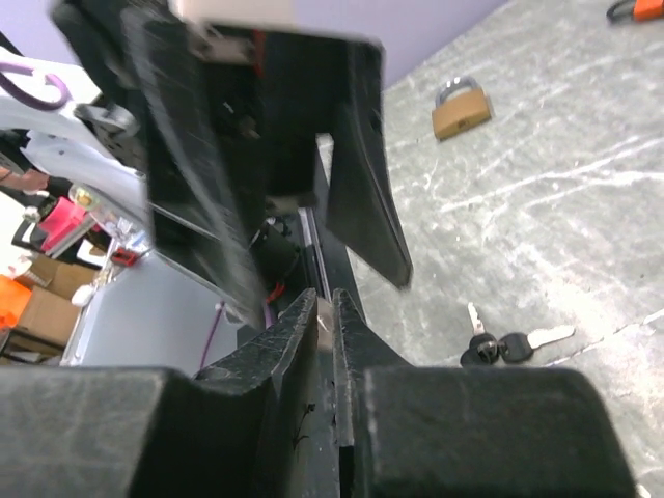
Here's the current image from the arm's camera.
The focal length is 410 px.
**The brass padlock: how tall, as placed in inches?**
0.7

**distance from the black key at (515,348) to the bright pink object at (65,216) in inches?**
51.9

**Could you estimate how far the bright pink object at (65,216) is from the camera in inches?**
47.5

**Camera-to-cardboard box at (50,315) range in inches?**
79.7

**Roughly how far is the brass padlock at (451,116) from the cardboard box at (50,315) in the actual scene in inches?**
89.1

